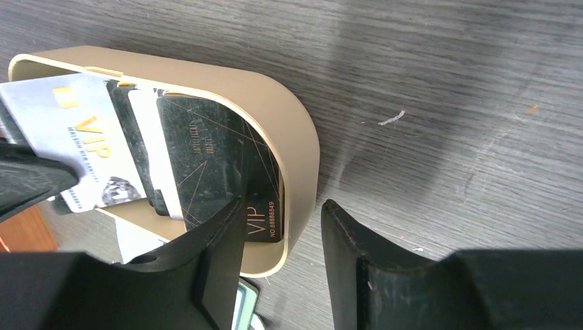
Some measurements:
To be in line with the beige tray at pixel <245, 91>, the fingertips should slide 1.4 centimetres to the left.
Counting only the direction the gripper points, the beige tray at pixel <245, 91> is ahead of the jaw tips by 1.8 centimetres.
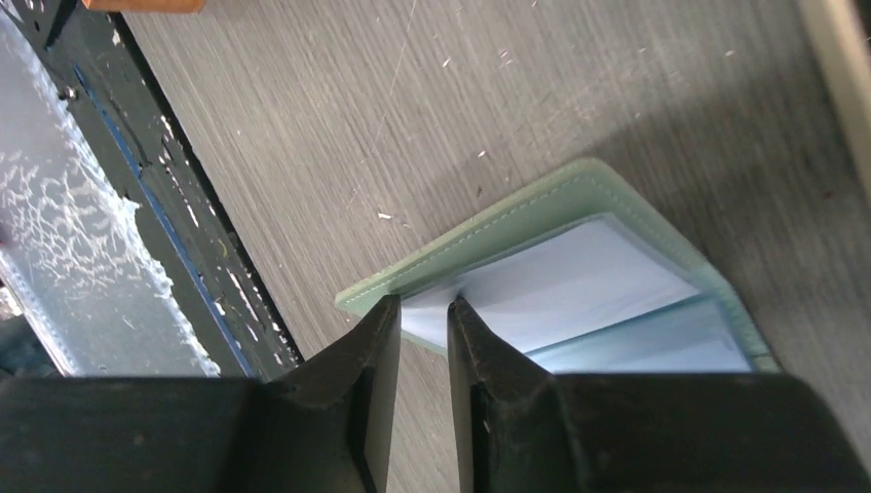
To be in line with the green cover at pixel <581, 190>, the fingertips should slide 3.7 centimetres to the right.
